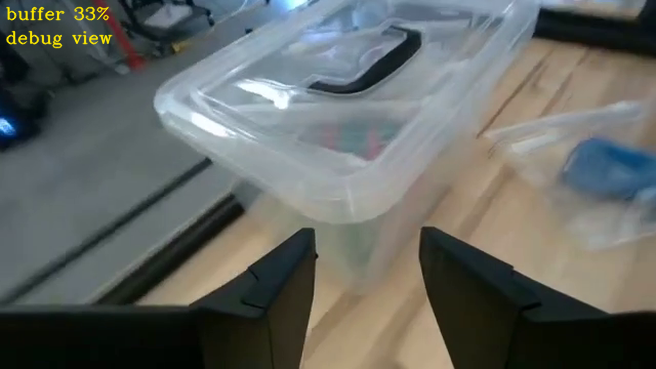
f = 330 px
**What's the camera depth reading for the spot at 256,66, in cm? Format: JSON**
{"estimate_cm": 27.3}

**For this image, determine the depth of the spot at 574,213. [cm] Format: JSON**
{"estimate_cm": 31.0}

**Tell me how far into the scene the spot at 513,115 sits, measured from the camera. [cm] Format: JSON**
{"estimate_cm": 41.7}

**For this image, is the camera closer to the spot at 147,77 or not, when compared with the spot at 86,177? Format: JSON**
{"estimate": false}

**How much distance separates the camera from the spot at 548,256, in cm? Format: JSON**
{"estimate_cm": 28.6}

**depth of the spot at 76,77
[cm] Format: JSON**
{"estimate_cm": 230.1}

